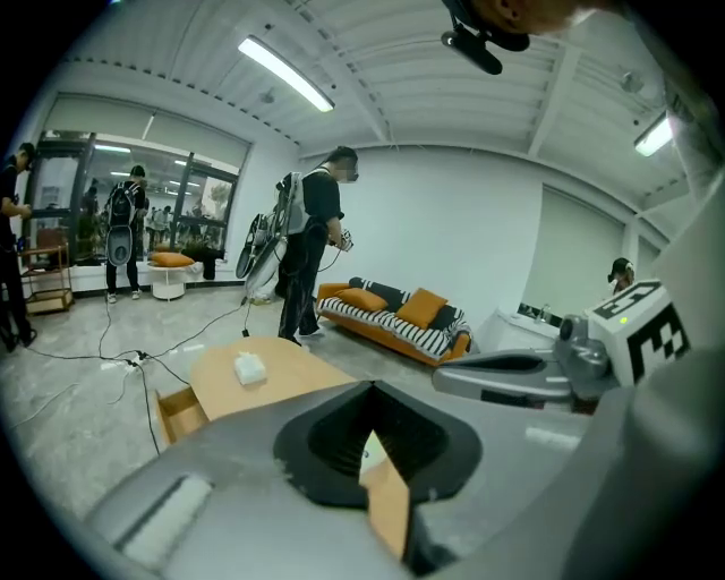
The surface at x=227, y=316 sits five feet from the camera.
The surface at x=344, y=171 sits three feet from the camera.
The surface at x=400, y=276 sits seven feet from the camera.
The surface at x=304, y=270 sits four feet from the camera.
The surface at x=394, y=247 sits seven feet from the camera.
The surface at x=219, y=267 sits eight feet from the camera.
